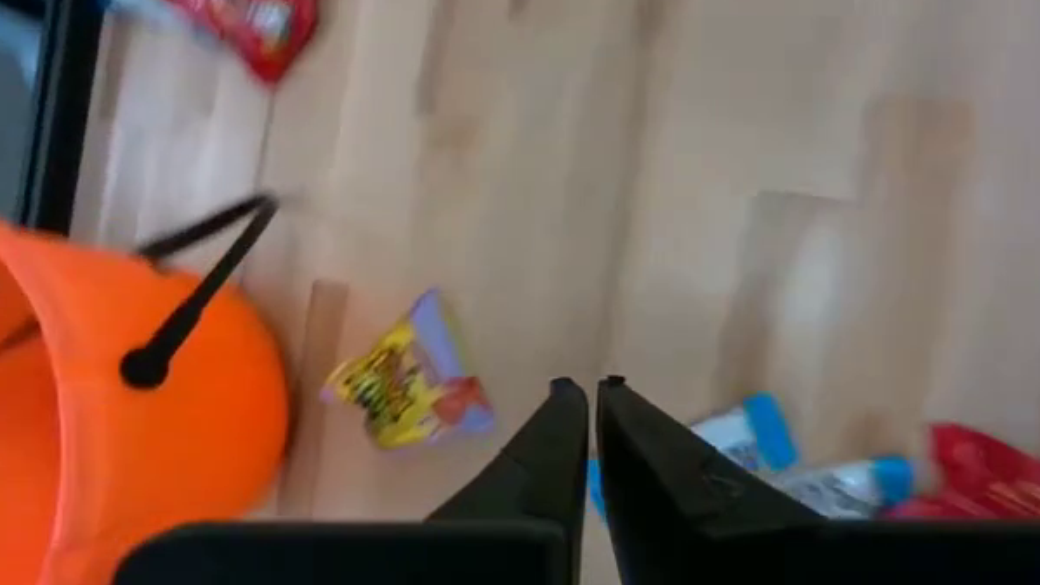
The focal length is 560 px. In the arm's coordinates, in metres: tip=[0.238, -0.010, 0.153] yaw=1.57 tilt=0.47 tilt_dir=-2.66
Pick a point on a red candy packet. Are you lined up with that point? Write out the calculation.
Red candy packet: at (1004, 485)
Spot straight below the gripper: (641, 366)
Error right in the picture ≈ 0.144 m
Error up in the picture ≈ -0.046 m
Picture right, in the arm's axes = (cos(yaw), sin(yaw)) = (cos(1.57), sin(1.57)) = (0.001, 1.000)
Picture up, in the arm's axes = (-sin(yaw), cos(yaw)) = (-1.000, 0.001)
Move = error right * picture right + error up * picture up = 0.144 * (0.001, 1.000) + (-0.046) * (-1.000, 0.001) = (0.046, 0.144) m
New position = tip + move = (0.238, -0.010) + (0.046, 0.144) = (0.284, 0.134) m
Length of the move = sqrt(0.046^2 + 0.144^2) = 0.151 m
Lined up (within 0.02 m)? 0.151 >= 0.02, so no
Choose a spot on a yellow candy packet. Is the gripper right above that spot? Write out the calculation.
Yellow candy packet: at (414, 386)
Spot straight below the gripper: (641, 366)
Error right in the picture ≈ -0.110 m
Error up in the picture ≈ -0.010 m
Picture right, in the arm's axes = (cos(yaw), sin(yaw)) = (cos(1.57), sin(1.57)) = (0.001, 1.000)
Picture up, in the arm's axes = (-sin(yaw), cos(yaw)) = (-1.000, 0.001)
Move = error right * picture right + error up * picture up = -0.110 * (0.001, 1.000) + (-0.010) * (-1.000, 0.001) = (0.010, -0.110) m
New position = tip + move = (0.238, -0.010) + (0.010, -0.110) = (0.248, -0.120) m
Length of the move = sqrt(0.010^2 + (-0.110)^2) = 0.110 m
Lined up (within 0.02 m)? 0.110 >= 0.02, so no
